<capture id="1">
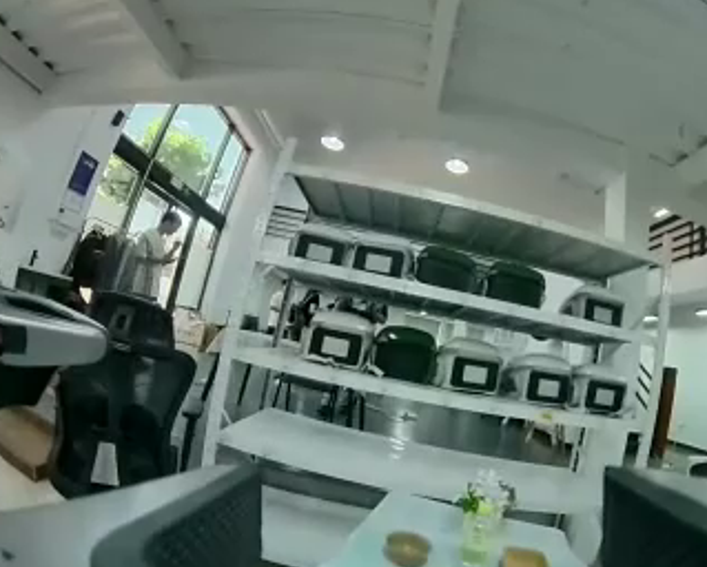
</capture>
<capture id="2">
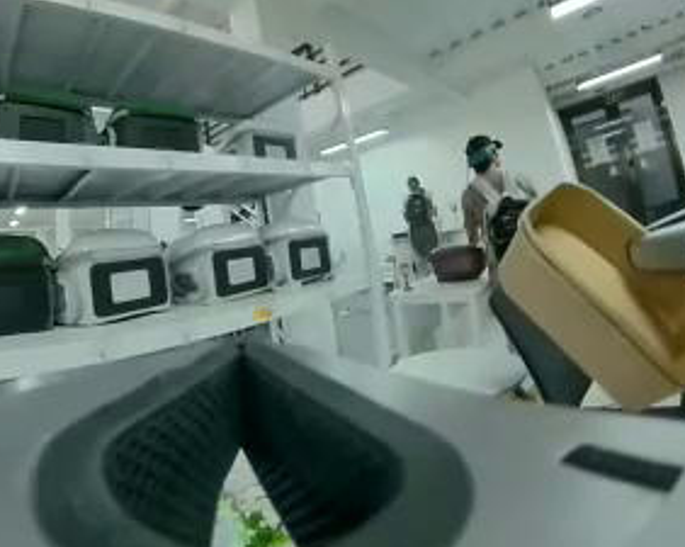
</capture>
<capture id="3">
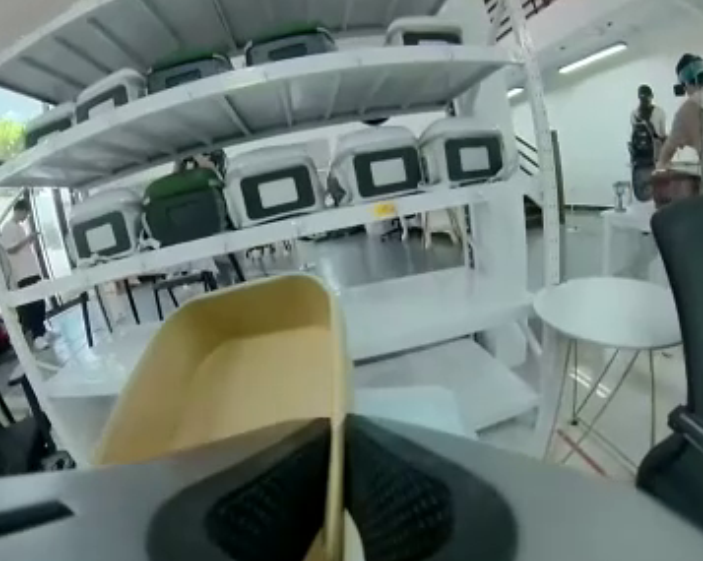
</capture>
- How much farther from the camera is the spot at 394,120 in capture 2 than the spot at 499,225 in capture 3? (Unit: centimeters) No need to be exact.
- 352 cm
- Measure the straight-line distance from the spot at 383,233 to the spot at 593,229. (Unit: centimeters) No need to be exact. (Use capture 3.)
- ~314 cm
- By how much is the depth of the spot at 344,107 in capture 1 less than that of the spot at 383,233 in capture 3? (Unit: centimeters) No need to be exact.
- 276 cm
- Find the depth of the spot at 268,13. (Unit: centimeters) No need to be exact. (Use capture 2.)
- ~170 cm
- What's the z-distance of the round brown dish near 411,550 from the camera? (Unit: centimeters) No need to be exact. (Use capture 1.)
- ~66 cm
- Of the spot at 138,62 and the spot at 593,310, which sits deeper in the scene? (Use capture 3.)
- the spot at 138,62
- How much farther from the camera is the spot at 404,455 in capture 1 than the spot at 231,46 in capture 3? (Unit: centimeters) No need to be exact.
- 51 cm
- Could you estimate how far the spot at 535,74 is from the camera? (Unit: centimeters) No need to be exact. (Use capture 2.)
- ~394 cm
